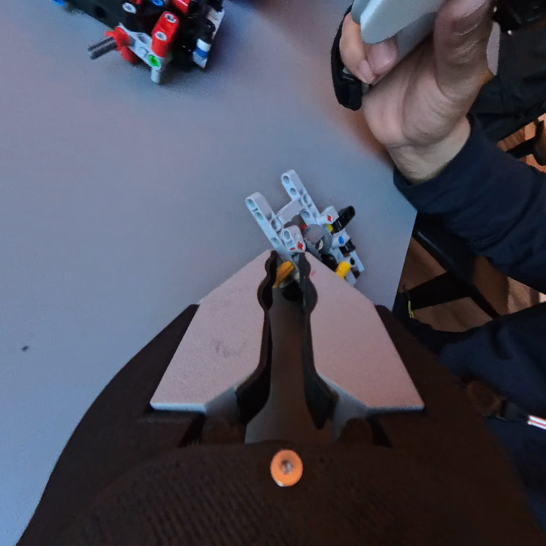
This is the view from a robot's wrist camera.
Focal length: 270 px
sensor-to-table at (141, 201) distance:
14 cm.
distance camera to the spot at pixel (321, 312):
9 cm.
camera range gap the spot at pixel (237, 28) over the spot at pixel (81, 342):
10 cm.
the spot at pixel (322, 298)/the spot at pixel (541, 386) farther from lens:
The spot at pixel (541, 386).
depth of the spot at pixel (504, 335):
24 cm.
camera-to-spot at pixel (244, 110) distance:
19 cm.
